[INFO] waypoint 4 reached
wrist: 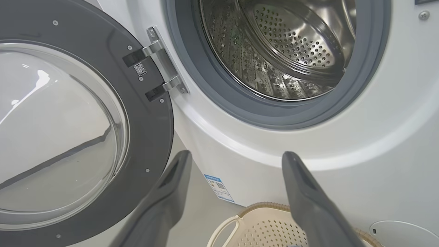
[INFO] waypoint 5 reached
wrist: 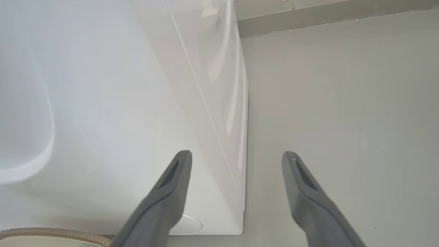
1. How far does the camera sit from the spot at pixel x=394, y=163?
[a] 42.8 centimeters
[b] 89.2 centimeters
[a]
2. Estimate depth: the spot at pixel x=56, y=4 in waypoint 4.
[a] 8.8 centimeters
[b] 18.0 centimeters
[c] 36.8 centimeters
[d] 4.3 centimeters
[c]
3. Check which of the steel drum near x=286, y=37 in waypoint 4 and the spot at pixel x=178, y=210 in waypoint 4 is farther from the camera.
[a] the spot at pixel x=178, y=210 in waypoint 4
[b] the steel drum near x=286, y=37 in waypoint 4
[b]
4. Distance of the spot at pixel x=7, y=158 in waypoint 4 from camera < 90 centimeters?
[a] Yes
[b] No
[a]
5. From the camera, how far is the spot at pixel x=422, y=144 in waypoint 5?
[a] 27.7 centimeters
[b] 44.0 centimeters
[b]
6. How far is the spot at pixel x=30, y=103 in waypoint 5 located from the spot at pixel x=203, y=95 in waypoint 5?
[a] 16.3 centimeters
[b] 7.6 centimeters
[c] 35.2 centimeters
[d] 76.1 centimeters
[a]
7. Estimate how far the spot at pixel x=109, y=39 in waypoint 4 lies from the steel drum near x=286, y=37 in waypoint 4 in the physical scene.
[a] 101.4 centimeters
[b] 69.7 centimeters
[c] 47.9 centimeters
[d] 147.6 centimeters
[c]
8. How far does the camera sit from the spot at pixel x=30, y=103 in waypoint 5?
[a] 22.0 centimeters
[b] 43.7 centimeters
[a]
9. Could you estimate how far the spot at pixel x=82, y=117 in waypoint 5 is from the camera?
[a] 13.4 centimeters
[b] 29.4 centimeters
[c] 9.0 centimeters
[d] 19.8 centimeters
[d]
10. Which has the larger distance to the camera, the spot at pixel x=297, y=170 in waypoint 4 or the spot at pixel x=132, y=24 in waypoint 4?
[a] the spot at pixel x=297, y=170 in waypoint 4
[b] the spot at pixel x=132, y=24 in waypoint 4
[b]
